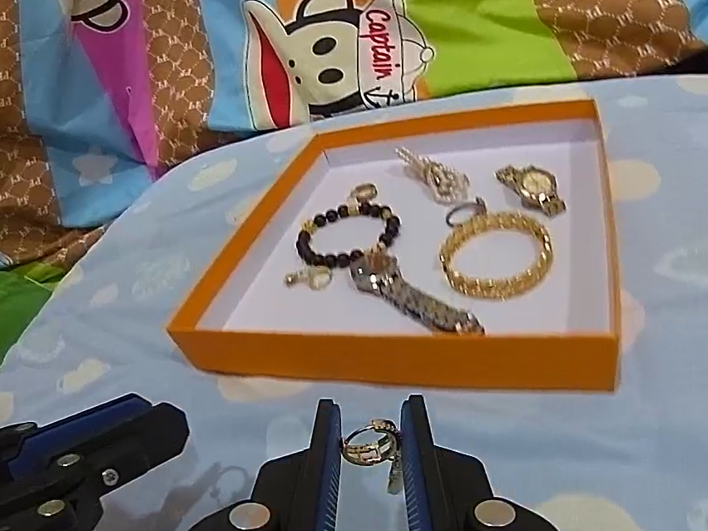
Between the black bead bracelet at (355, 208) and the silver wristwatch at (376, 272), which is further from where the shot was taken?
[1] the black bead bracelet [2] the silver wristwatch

[1]

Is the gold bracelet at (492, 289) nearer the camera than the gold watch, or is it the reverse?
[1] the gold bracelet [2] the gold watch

[1]

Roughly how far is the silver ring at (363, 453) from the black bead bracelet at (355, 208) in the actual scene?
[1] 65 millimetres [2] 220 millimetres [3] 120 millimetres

[2]

